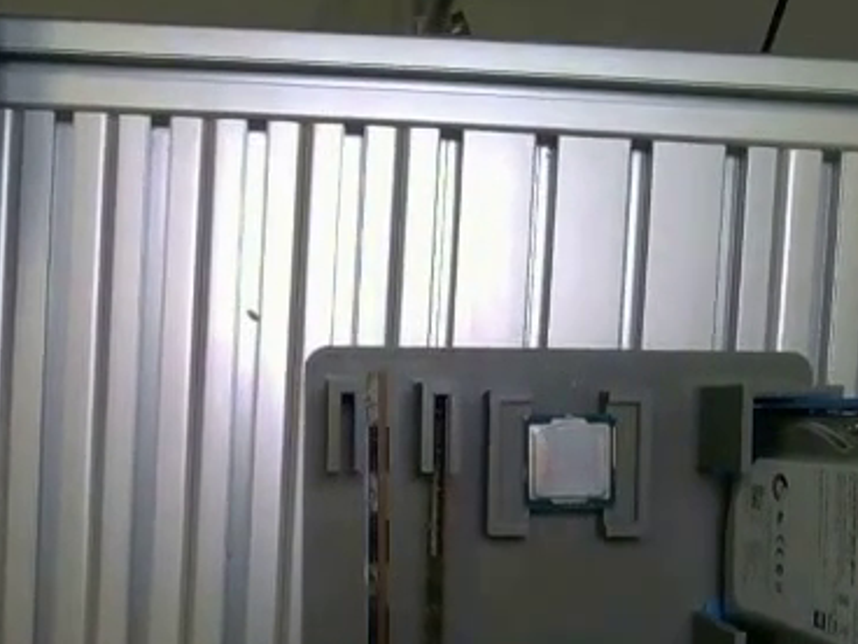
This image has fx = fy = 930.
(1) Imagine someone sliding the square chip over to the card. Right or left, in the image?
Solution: left
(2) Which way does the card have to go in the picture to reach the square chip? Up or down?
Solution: up
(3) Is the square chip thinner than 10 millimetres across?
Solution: no
